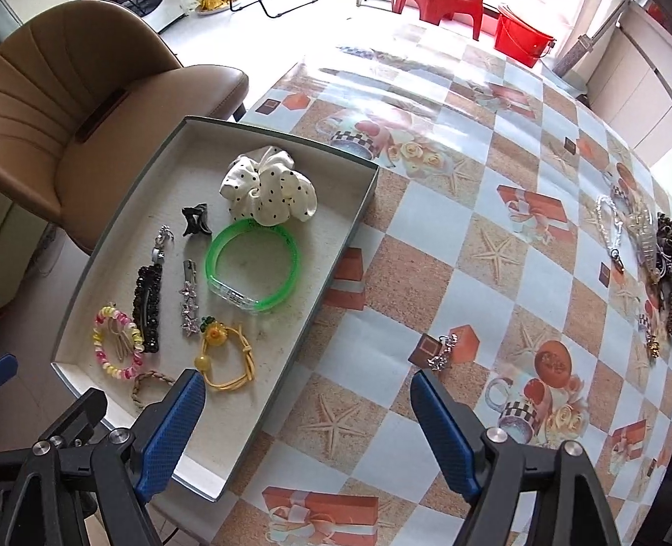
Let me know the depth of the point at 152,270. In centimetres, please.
23.7 cm
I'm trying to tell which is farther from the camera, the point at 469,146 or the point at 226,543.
the point at 469,146
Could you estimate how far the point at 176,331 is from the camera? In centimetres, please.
22.5 cm
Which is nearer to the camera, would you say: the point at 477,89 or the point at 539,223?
the point at 539,223
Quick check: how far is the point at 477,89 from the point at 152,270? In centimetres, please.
43.6 cm
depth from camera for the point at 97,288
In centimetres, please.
22.8 cm
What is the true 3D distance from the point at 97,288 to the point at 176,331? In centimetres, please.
10.6 cm
